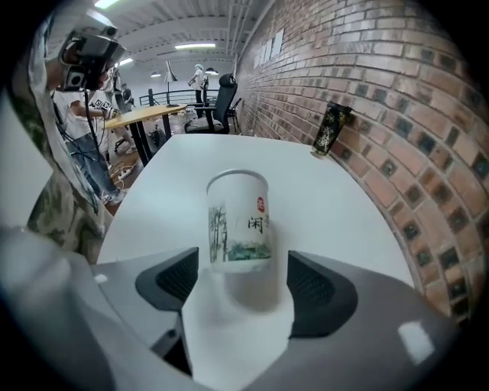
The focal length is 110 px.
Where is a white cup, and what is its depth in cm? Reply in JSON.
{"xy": [238, 221], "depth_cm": 7.1}
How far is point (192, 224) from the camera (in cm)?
14.4
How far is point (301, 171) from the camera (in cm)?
27.6
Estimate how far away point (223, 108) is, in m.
1.240
